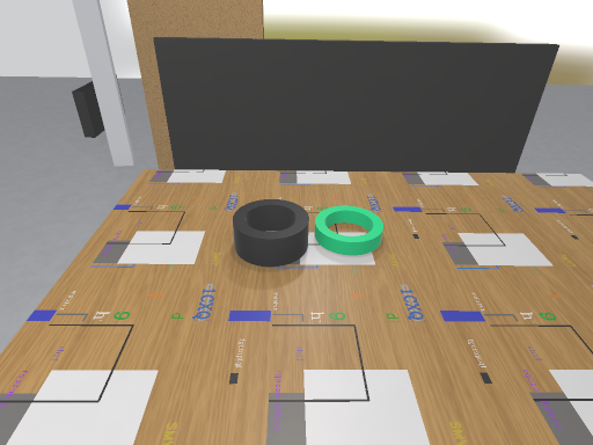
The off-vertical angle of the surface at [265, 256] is 0 deg.
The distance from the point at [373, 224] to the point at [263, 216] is 0.173 m.
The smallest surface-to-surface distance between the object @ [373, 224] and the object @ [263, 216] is 0.014 m.
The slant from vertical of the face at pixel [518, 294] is 90 deg.
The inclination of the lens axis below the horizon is 32 deg.
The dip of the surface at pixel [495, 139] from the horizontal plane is 90 deg.
